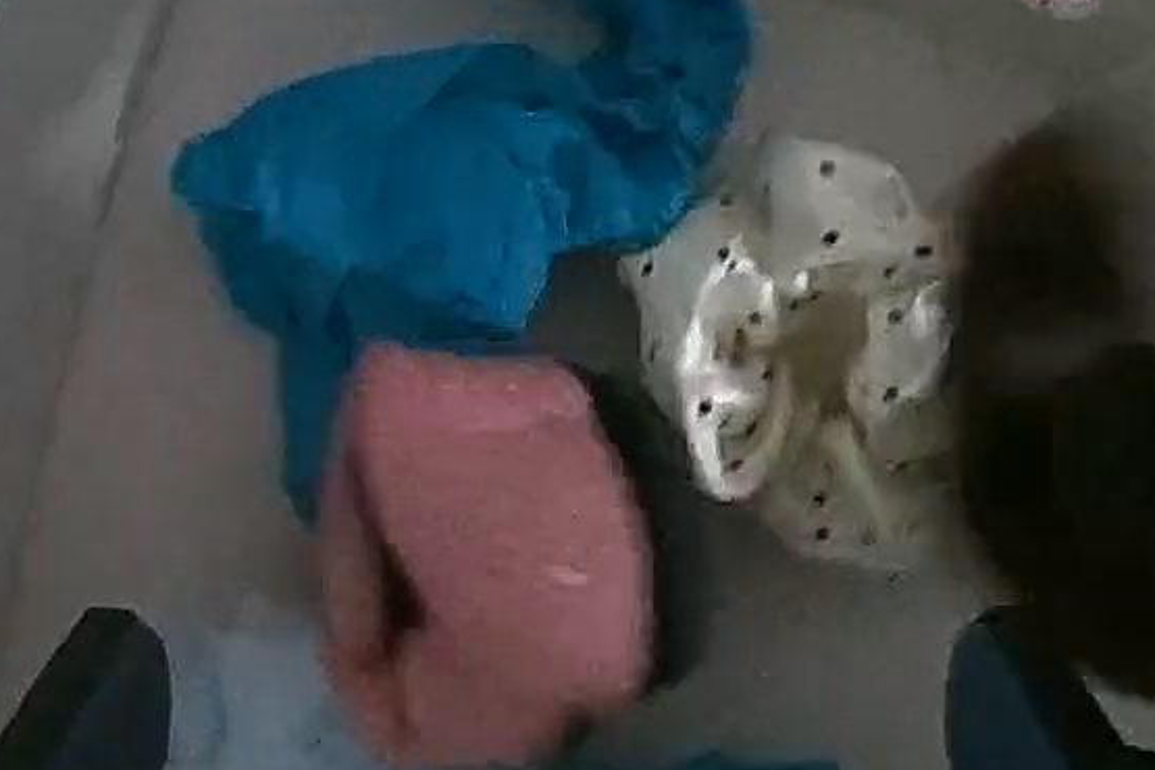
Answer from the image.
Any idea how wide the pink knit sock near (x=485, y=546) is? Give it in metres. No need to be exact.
0.05
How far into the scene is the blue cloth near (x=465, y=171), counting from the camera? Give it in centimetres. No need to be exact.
22
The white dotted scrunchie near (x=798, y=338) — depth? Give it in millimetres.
217
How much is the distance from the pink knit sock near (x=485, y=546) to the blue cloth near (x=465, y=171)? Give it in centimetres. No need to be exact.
6
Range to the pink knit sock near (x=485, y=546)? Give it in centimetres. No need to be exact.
20
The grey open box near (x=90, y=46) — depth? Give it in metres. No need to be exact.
0.21
